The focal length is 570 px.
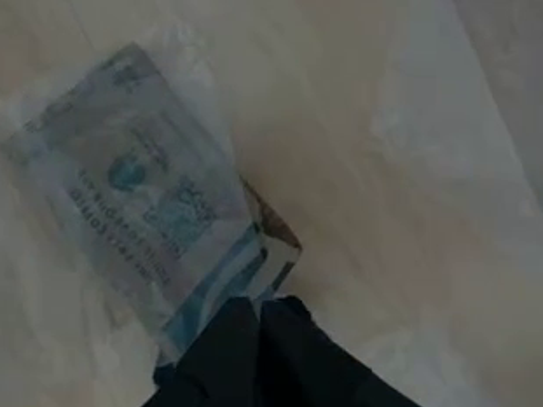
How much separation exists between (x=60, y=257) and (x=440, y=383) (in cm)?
14.4

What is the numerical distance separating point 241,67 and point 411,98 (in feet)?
0.188

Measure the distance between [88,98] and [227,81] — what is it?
48 millimetres

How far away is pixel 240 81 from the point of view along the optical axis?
195 mm

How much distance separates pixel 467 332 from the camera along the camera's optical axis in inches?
8.15

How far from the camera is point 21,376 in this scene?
0.674 ft

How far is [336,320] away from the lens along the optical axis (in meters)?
0.206

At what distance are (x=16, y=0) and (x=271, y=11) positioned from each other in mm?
88

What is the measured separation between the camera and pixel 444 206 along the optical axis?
0.202 meters

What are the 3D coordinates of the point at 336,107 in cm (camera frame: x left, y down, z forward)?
(-2.1, -3.2, 19.7)

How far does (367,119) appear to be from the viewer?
0.198 metres

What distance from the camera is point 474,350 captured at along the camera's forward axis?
0.682ft

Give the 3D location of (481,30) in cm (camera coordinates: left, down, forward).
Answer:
(-6.7, -5.6, 19.6)

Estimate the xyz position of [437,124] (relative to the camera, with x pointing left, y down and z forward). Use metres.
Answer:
(-0.054, -0.026, 0.199)

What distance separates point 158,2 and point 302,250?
0.323 ft

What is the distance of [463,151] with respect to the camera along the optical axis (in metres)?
0.200

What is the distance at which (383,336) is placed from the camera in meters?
0.206

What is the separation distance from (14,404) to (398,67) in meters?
0.187
